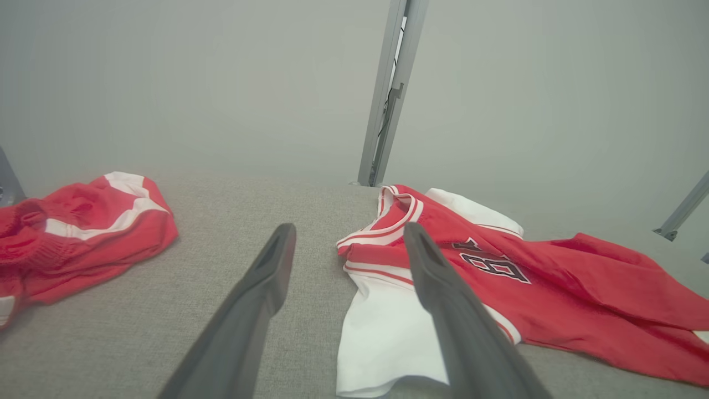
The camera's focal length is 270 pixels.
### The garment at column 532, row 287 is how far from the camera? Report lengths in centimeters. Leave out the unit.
27.2

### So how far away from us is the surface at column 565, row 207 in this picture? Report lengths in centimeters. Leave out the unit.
80.9

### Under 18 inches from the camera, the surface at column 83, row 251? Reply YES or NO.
YES

